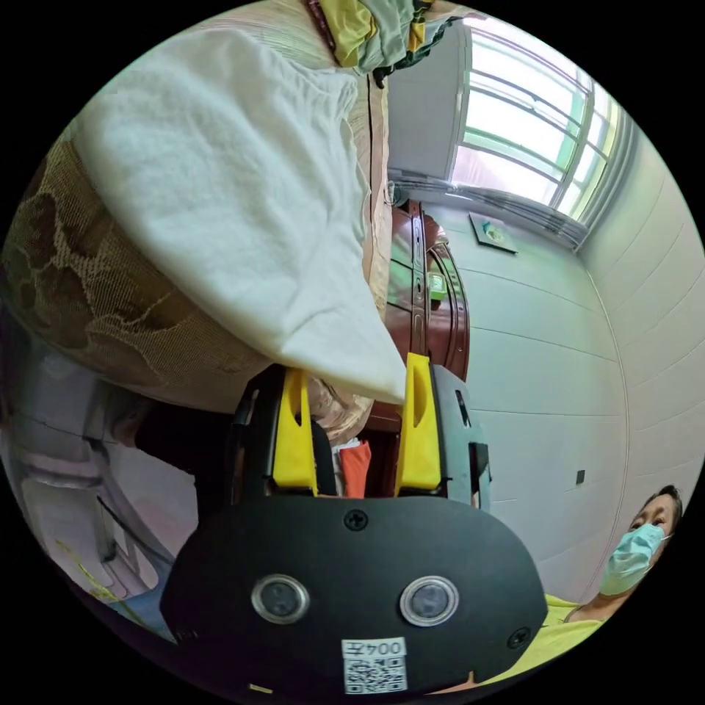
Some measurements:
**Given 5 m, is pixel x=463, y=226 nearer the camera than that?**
yes

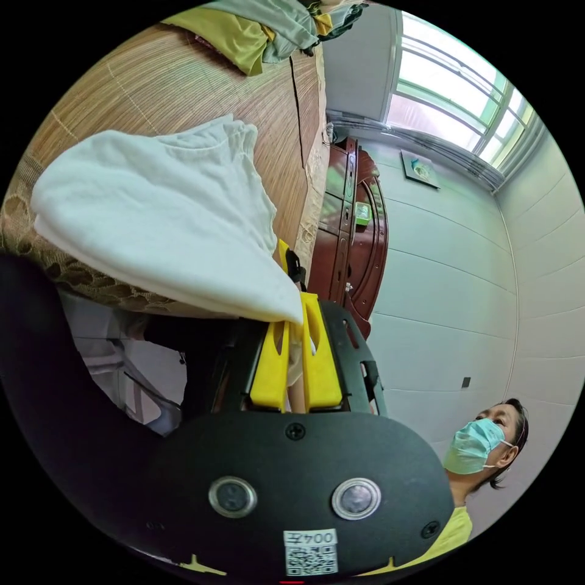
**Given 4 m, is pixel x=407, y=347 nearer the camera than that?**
yes

